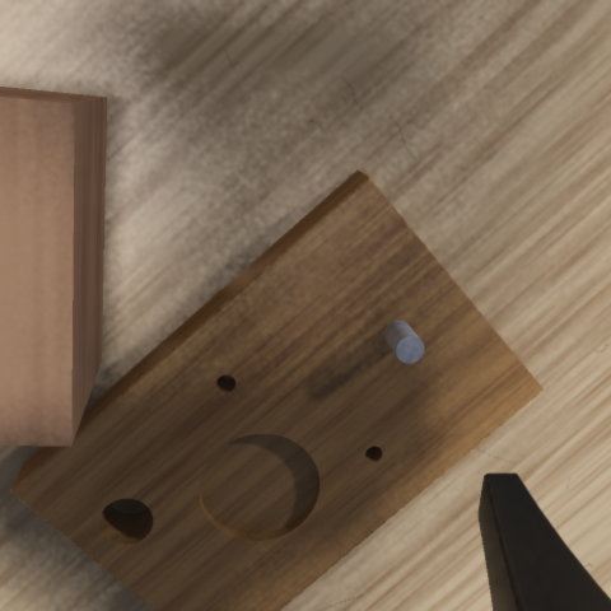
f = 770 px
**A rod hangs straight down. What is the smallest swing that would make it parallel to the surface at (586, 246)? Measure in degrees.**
90

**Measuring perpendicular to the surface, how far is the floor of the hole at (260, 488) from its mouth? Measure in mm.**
3

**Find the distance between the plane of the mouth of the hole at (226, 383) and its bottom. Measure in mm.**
8

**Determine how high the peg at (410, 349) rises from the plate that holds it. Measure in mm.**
12

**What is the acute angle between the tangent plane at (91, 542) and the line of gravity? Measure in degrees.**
90

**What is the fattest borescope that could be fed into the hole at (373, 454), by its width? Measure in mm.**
5

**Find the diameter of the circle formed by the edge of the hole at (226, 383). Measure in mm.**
5

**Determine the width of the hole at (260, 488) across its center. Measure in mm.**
31

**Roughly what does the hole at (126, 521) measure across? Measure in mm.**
13

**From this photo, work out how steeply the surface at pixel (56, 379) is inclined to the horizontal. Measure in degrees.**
0

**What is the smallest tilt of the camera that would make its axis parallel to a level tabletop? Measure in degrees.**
72

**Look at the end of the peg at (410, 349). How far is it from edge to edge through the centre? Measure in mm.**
7

